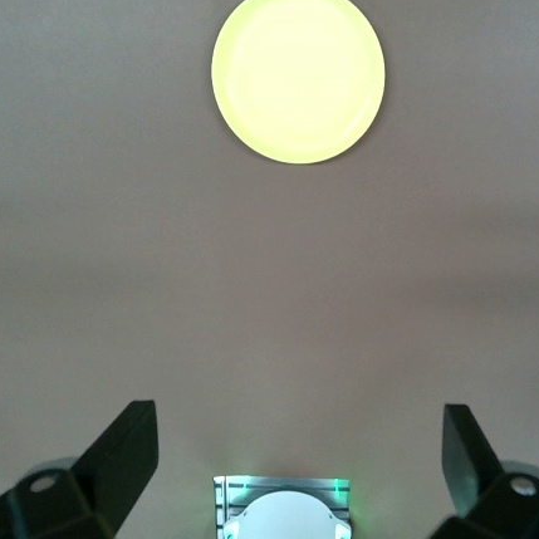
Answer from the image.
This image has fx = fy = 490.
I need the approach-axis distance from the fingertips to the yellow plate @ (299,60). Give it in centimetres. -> 39.3 cm
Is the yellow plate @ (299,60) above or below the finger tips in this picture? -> above
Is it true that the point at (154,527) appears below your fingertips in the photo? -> yes
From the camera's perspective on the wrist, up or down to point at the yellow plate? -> up
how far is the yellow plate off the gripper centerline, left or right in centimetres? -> 2.7 cm left
